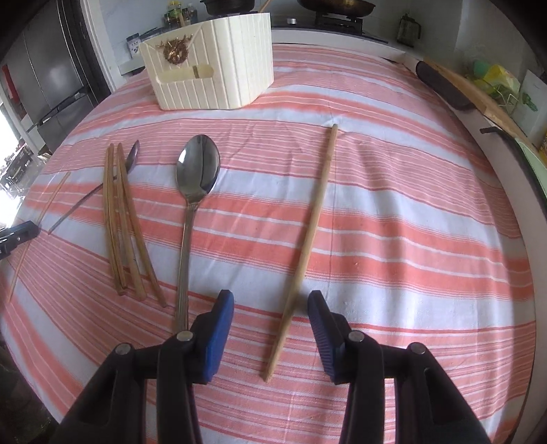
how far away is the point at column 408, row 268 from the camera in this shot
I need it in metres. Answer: 0.126 m
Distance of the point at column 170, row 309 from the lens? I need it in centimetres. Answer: 11.9 cm
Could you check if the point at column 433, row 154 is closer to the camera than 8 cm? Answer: nope
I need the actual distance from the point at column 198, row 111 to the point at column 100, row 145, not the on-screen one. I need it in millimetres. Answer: 174 mm
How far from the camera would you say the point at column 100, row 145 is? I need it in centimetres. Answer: 24.2 cm
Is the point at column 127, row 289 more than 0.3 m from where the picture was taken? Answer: nope
